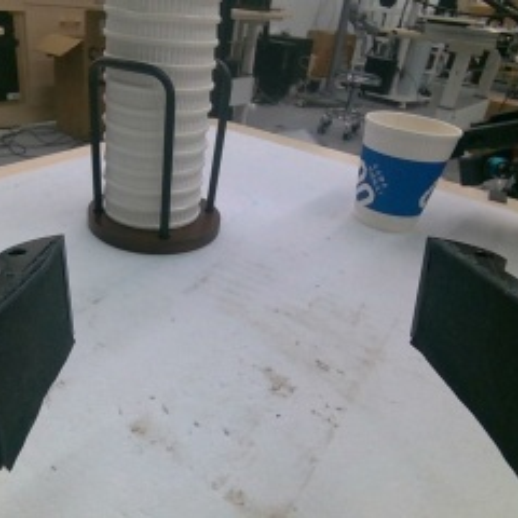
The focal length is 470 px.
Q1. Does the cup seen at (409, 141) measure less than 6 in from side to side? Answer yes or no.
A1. Yes

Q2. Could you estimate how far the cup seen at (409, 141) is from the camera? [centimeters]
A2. 37.3 cm

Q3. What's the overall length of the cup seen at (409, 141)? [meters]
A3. 0.108 m

